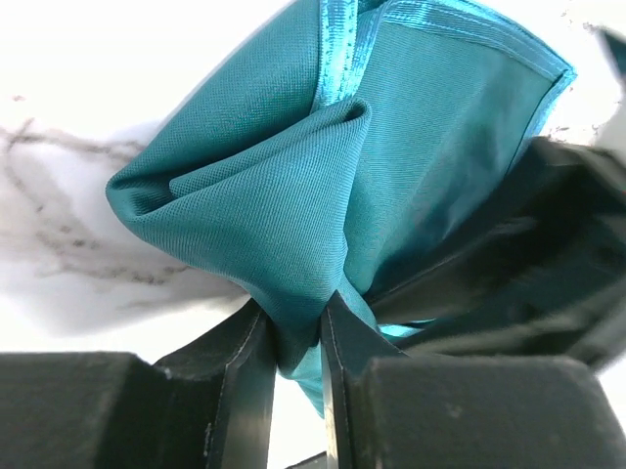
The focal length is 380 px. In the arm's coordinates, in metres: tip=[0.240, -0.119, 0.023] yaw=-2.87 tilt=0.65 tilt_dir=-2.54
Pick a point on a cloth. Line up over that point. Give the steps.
Cloth: pixel (364, 122)
Going straight down, the gripper lands at: (285, 273)
Offset right in the image ≈ 0.021 m
Offset up in the image ≈ 0.063 m
Image right, in the arm's axes = (cos(yaw), sin(yaw)) = (cos(-2.87), sin(-2.87)) = (-0.963, -0.268)
Image up, in the arm's axes = (-sin(yaw), cos(yaw)) = (0.268, -0.963)
Move = offset right · image right + offset up · image up = 0.021 · (-0.963, -0.268) + 0.063 · (0.268, -0.963) = (-0.003, -0.066) m
New position = tip + move = (0.240, -0.119) + (-0.003, -0.066) = (0.237, -0.185) m
Distance to move = √((-0.003)² + (-0.066)²) = 0.066 m
Lined up already (within 0.02 m)? 0.066 ≥ 0.02, so no
